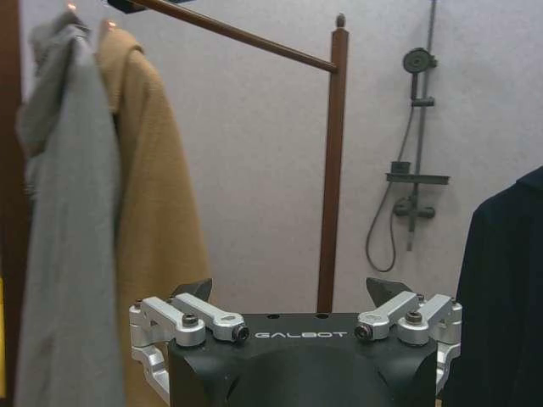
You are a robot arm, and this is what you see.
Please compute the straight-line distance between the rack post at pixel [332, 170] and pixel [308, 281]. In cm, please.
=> 111.7 cm
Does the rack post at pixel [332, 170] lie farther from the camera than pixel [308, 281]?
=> no
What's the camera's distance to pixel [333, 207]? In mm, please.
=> 996 mm
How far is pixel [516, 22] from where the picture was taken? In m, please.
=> 1.464 m
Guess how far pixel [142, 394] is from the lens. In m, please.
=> 0.377 m
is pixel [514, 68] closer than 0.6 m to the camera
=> no
